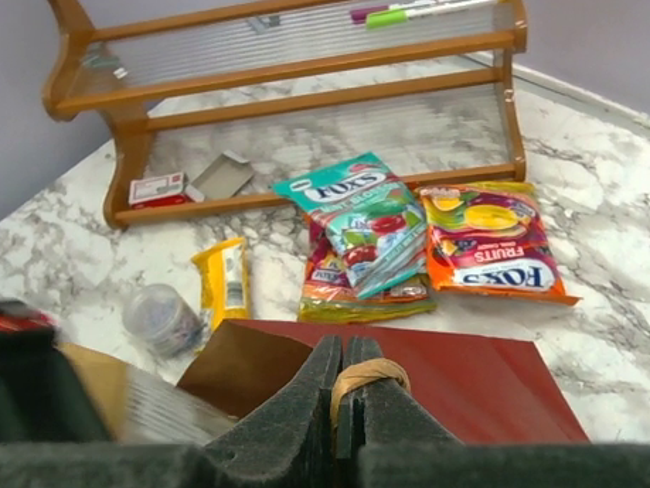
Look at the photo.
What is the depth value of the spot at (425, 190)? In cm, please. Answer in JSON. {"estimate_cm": 56.4}
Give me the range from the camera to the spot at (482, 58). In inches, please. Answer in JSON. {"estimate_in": 29.1}
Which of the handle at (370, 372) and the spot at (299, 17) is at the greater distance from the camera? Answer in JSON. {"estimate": "spot at (299, 17)"}
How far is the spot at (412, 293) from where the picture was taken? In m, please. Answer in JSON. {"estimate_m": 0.520}
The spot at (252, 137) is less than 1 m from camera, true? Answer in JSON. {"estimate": true}
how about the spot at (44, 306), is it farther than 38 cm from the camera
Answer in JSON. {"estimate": true}
